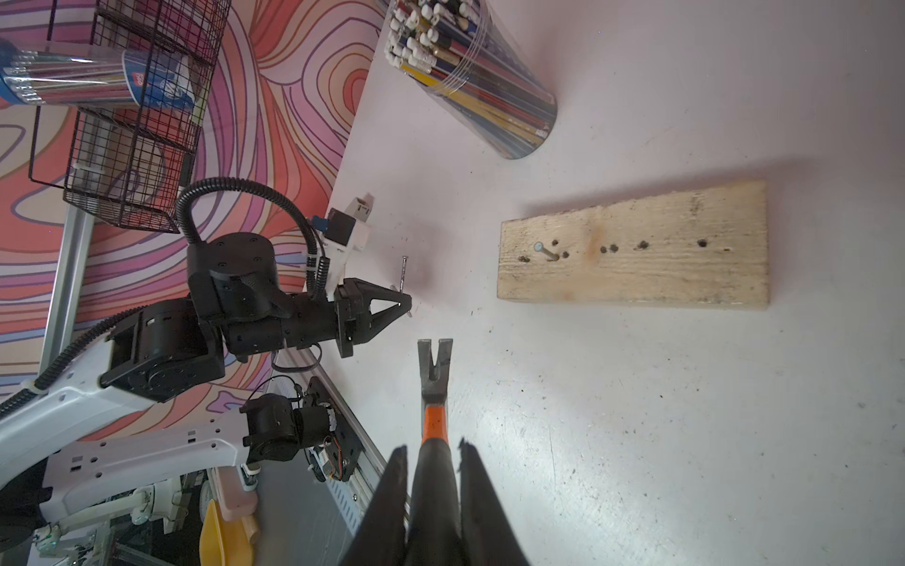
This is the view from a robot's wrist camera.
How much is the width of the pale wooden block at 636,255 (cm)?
8.2 centimeters
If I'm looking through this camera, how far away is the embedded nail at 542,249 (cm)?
29.7 centimeters
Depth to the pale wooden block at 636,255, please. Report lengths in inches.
10.1 inches
